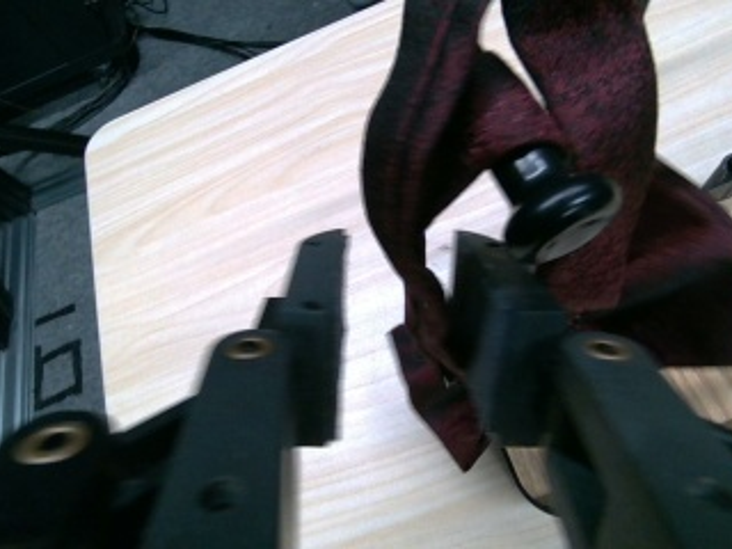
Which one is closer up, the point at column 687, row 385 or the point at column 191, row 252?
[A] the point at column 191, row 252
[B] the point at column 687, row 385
B
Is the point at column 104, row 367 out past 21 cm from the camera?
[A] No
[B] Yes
B
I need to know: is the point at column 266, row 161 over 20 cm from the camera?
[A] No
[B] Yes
B
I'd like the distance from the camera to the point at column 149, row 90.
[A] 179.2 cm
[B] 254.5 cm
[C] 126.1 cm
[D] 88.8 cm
C
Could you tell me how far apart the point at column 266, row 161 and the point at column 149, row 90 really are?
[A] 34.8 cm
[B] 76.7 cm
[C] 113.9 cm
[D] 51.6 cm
C
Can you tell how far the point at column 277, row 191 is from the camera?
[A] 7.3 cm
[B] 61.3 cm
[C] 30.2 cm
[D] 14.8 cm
C
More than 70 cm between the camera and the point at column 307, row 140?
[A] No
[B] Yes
A
